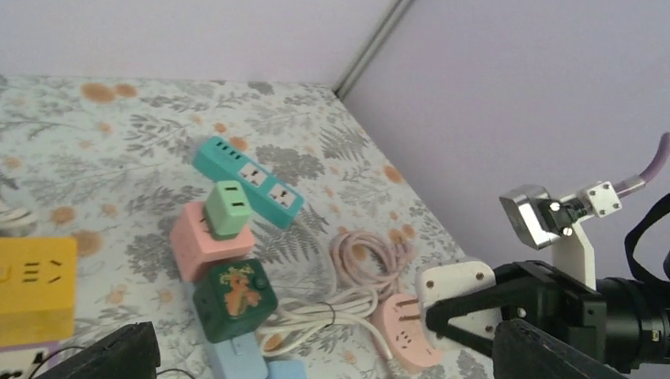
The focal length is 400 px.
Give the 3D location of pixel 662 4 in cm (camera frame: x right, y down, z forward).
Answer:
(46.0, -26.1, 58.5)

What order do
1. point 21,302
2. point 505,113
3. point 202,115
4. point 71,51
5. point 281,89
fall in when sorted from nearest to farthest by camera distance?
point 21,302
point 71,51
point 202,115
point 505,113
point 281,89

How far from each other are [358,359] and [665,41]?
61.7 cm

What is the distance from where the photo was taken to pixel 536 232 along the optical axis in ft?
0.912

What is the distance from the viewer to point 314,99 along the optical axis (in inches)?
33.06

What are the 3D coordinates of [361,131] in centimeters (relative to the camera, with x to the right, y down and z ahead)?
(5.5, -12.4, 85.8)

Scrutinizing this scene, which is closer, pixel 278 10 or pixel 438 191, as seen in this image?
pixel 278 10

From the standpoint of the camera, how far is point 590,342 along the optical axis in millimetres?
252

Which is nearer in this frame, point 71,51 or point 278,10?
point 71,51

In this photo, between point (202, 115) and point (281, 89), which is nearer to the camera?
point (202, 115)

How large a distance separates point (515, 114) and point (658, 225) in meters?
0.276

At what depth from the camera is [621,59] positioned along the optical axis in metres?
0.621

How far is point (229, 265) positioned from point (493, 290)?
226 millimetres

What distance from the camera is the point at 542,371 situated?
0.074m

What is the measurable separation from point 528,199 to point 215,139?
1.349ft

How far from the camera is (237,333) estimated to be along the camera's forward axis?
0.373 m

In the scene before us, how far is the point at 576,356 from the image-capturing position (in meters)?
0.071

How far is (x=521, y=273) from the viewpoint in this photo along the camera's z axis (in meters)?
0.301

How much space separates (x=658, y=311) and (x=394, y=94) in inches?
26.62

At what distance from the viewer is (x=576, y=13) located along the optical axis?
0.647 meters

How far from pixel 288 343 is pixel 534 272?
26.9 centimetres

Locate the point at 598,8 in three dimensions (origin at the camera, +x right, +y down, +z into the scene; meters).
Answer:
(0.403, -0.277, 0.629)

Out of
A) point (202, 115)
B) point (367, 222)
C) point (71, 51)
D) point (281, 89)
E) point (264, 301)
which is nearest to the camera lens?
point (264, 301)
